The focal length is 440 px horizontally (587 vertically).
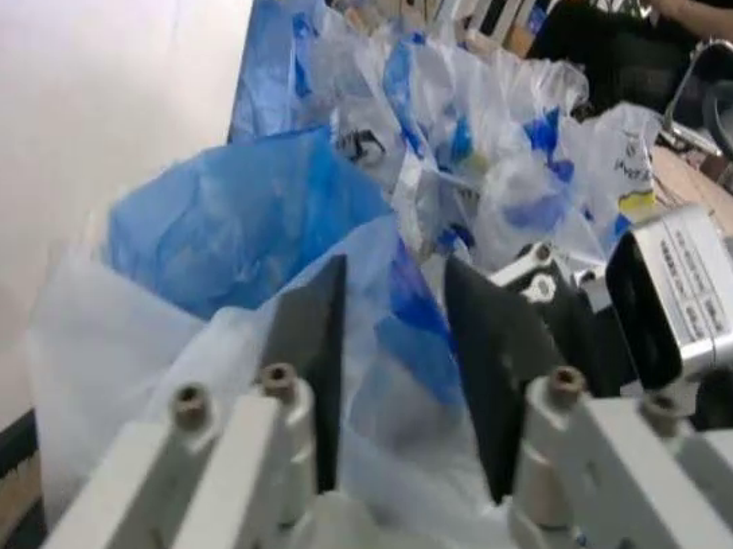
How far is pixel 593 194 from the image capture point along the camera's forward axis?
0.832m

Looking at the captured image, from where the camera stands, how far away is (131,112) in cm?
42.3

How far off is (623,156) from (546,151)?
0.515 feet

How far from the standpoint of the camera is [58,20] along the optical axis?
1.062 feet

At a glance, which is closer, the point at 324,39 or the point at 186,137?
the point at 186,137

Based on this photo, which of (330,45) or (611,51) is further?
(611,51)

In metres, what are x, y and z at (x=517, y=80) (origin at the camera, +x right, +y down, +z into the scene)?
(0.333, -0.320, 0.971)

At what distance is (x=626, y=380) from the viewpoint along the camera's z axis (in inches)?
7.33

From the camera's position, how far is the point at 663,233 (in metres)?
0.149

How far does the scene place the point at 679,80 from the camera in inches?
56.87

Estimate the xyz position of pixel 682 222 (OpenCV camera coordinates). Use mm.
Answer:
(107, -13, 148)

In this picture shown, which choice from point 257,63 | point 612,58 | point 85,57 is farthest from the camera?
point 612,58

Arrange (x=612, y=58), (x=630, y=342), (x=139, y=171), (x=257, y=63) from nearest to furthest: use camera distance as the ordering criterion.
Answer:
(x=630, y=342), (x=139, y=171), (x=257, y=63), (x=612, y=58)

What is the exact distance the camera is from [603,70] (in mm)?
1483

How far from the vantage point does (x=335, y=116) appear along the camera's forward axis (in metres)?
0.846

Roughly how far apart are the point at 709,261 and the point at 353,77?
793 mm

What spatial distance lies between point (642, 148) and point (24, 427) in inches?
38.41

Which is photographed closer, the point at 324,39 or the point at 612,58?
the point at 324,39

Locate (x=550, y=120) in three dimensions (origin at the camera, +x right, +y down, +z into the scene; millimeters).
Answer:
(406, -253, 966)

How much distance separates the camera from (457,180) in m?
0.835

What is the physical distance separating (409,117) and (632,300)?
674 millimetres

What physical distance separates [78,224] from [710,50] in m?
1.767

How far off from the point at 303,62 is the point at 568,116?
0.591 metres
